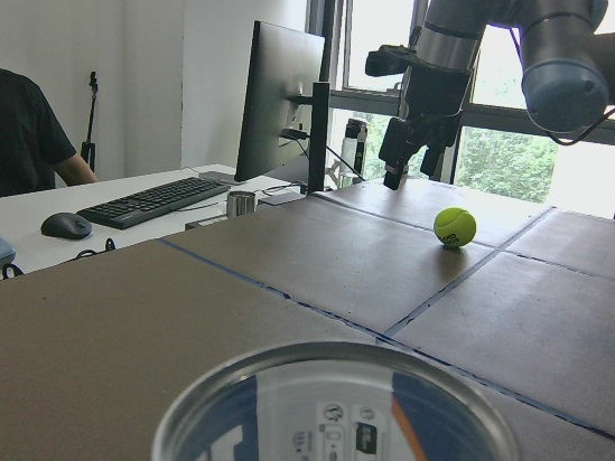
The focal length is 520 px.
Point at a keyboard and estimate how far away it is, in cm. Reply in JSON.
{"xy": [120, 214], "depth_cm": 117.3}
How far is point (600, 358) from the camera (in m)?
0.555
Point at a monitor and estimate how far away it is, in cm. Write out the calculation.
Pixel: (286, 55)
Edge pixels: (271, 170), (289, 29)
Size in pixels = sqrt((289 - 271)^2 + (170 - 29)^2) = 142 px
True size ≈ 31.3 cm
Distance from the camera = focal length * true size / size in pixels = 520 * 31.3 / 142 = 114.6 cm
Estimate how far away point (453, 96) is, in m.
0.645
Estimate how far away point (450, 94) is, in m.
0.644
